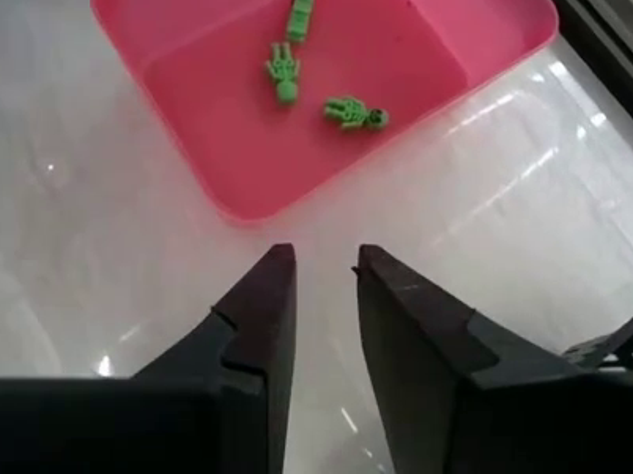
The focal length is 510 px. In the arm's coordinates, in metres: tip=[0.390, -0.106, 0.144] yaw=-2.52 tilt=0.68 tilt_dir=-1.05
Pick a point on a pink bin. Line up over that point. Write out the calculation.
Pink bin: pixel (479, 2)
Where the gripper would land: (287, 322)
Error right in the image ≈ 0.098 m
Error up in the image ≈ 0.160 m
Image right, in the arm's axes = (cos(yaw), sin(yaw)) = (cos(-2.52), sin(-2.52)) = (-0.813, -0.582)
Image up, in the arm's axes = (-sin(yaw), cos(yaw)) = (0.582, -0.813)
Move = error right × image right + error up × image up = 0.098 × (-0.813, -0.582) + 0.160 × (0.582, -0.813) = (0.013, -0.187) m
Target = tip + move = (0.390, -0.106) + (0.013, -0.187) = (0.403, -0.293) m
Length of the move = √(0.013² + (-0.187)²) = 0.187 m
Lined up already (within 0.02 m)? 0.187 ≥ 0.02, so no
